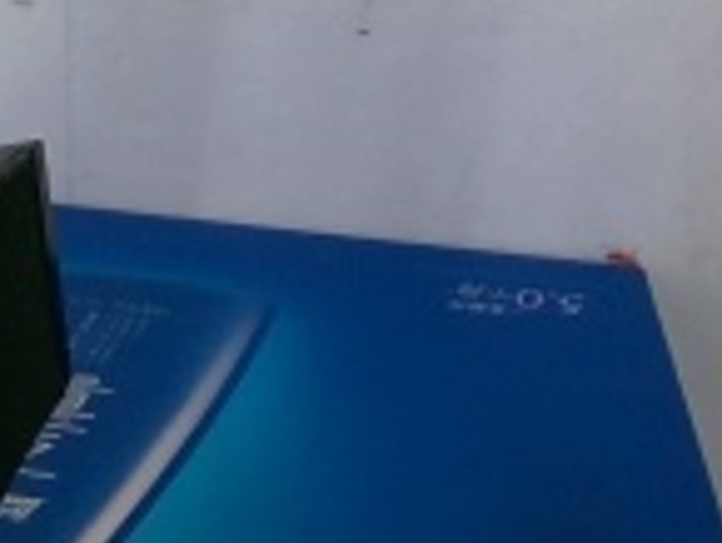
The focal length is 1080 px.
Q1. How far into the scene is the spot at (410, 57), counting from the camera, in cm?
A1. 27.6 cm

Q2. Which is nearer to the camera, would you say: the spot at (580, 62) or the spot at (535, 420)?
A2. the spot at (535, 420)

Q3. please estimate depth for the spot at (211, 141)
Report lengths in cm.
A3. 29.1 cm

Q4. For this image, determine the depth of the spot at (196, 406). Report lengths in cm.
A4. 21.6 cm

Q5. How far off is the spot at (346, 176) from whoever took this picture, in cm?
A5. 29.2 cm

